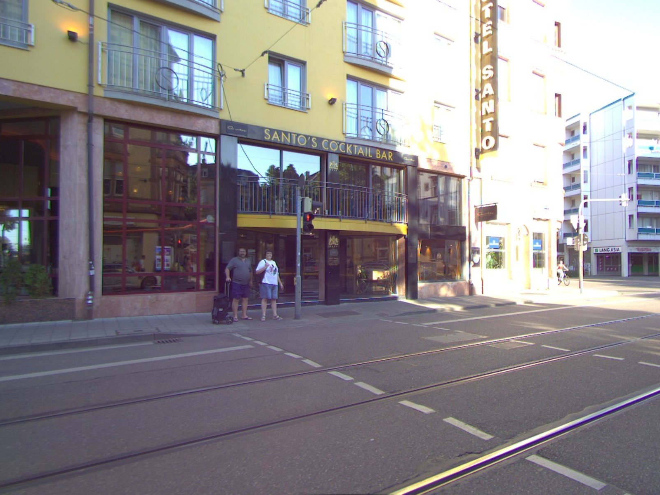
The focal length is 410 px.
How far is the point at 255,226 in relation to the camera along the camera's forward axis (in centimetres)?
1308

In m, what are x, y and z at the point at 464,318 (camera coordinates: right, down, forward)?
(3.55, 1.80, 10.50)

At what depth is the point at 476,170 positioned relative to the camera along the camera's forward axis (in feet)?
57.2

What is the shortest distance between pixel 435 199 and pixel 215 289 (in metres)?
9.52

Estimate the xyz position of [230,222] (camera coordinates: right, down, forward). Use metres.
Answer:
(-2.85, -0.68, 11.92)

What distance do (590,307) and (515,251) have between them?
7956 millimetres

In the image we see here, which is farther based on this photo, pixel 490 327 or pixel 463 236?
pixel 463 236

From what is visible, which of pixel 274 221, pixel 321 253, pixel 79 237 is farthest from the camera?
pixel 321 253

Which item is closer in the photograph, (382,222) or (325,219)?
(325,219)

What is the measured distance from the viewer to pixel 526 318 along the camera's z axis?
1018cm

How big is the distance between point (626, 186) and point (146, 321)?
4888 centimetres

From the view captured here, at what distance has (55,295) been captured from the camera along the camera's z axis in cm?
1013

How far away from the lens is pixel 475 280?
17376 mm

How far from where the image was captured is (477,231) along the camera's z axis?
57.3ft

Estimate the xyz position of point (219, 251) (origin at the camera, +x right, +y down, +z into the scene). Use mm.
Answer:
(-3106, 98, 11638)

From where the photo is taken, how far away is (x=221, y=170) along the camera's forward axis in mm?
11686

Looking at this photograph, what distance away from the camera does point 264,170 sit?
13017 mm

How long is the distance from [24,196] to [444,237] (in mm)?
14646

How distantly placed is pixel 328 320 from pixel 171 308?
4273 mm

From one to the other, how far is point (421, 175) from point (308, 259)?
30.1ft

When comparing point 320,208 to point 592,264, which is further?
point 592,264

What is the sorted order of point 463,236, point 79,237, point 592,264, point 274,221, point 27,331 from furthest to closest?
point 592,264
point 463,236
point 274,221
point 79,237
point 27,331

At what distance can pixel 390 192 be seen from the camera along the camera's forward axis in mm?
15492
